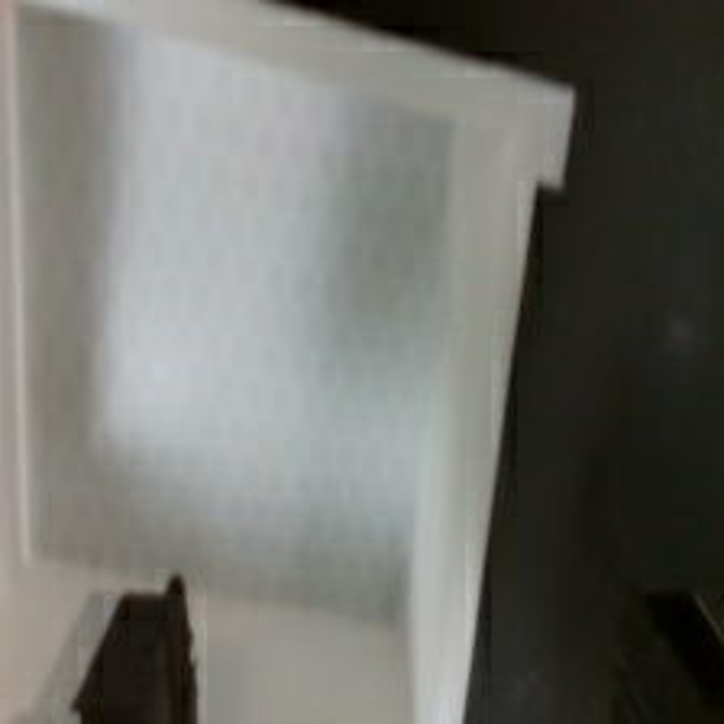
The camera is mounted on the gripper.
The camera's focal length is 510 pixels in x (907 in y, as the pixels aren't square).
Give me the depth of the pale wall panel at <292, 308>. 4.8 in
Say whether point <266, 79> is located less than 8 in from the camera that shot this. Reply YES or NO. YES
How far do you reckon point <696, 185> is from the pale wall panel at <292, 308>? 3.8 in
